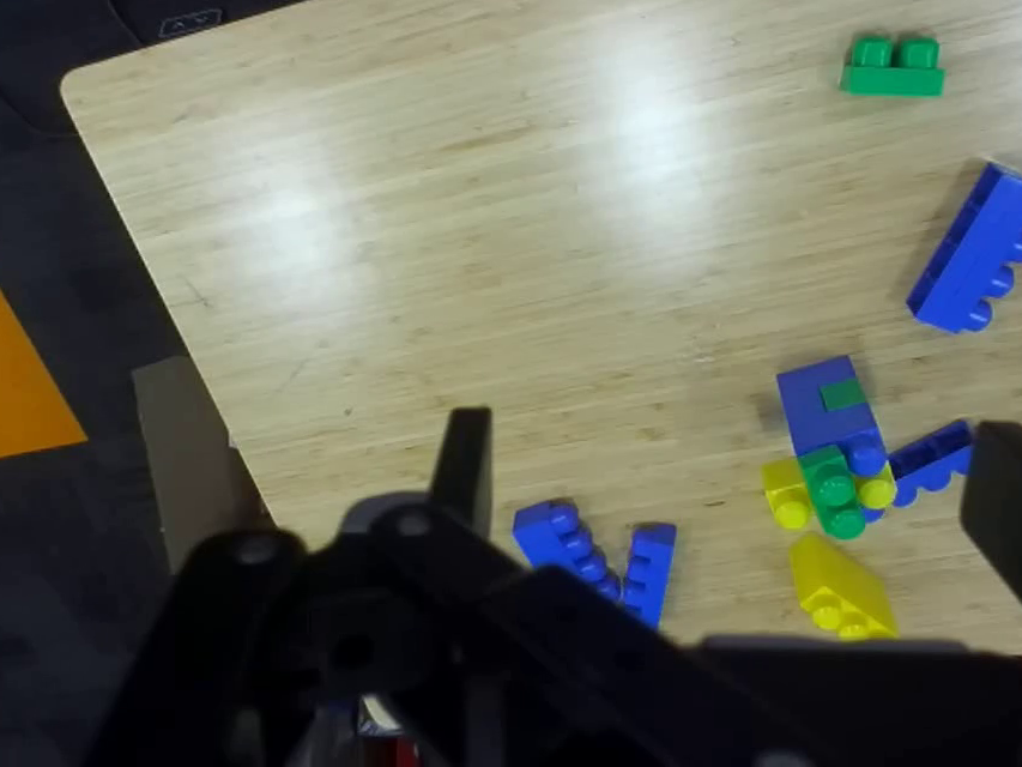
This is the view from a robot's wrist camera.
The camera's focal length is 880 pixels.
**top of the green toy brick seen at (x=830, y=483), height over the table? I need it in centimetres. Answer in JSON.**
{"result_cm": 16.7}

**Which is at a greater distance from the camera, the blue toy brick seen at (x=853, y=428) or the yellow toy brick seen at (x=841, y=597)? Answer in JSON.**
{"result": "yellow toy brick"}

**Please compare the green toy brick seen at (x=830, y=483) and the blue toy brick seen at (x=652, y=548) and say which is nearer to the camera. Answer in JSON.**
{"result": "green toy brick"}

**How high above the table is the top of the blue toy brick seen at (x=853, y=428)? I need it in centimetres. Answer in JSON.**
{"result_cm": 14.3}

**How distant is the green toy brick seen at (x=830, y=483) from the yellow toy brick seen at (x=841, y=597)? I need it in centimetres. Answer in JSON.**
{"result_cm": 22.0}

